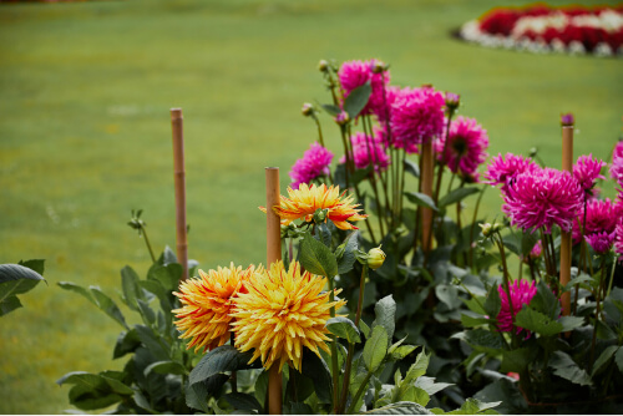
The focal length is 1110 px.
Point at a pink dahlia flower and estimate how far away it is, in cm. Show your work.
Pixel: (542, 199)
Endpoints: (502, 206), (582, 196)
Apparent span = √((582 − 502)² + (206 − 196)²) = 81 px
Actual span ≈ 15.2 cm
Depth = focal length × actual span / apparent span = 1110 × 15.2 / 81 = 208.3 cm
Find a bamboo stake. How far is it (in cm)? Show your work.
Pixel: (566, 233)
Endpoints: (563, 313), (568, 126)
Apparent span = √((568 − 563)² + (313 − 126)²) = 187 px
Actual span ≈ 38.6 cm
Depth = focal length × actual span / apparent span = 1110 × 38.6 / 187 = 229.1 cm
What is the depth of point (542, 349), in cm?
233.3
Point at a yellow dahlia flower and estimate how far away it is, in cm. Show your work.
Pixel: (283, 315)
Endpoints: (249, 363), (315, 275)
Apparent span = √((315 − 249)² + (363 − 275)²) = 110 px
Actual span ≈ 17.2 cm
Depth = focal length × actual span / apparent span = 1110 × 17.2 / 110 = 173.6 cm
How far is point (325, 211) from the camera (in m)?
1.798
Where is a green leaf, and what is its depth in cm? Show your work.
Pixel: (222, 363)
Endpoints: (191, 371), (252, 354)
Apparent span = √((252 − 191)² + (371 − 354)²) = 63 px
Actual span ≈ 10.5 cm
Depth = focal length × actual span / apparent span = 1110 × 10.5 / 63 = 185.0 cm
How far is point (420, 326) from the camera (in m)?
2.671
